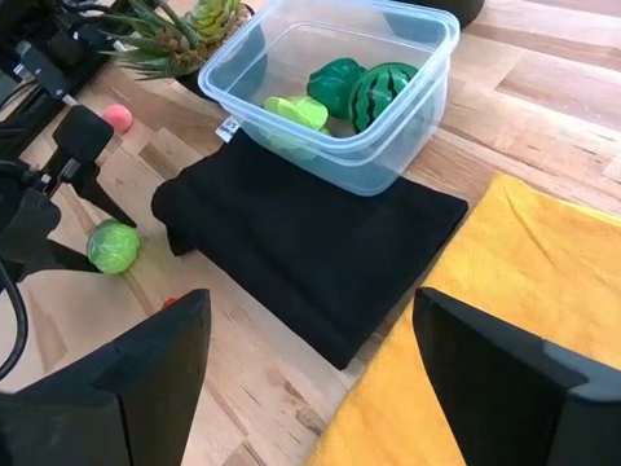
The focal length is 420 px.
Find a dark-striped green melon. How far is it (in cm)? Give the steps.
Location: (377, 89)
Opposite edges: (349, 117), (402, 64)
Span in the image = sqrt((402 - 349)^2 + (117 - 64)^2) = 75 px
Actual span: about 5.2 cm
Depth = focal length * actual span / span in the image = 420 * 5.2 / 75 = 29.1 cm
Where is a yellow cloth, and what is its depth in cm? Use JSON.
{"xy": [555, 264], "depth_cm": 24.5}
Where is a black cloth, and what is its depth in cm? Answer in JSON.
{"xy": [325, 250], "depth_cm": 31.2}
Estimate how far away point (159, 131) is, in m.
0.49
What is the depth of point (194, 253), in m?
0.38
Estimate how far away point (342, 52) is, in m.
0.36
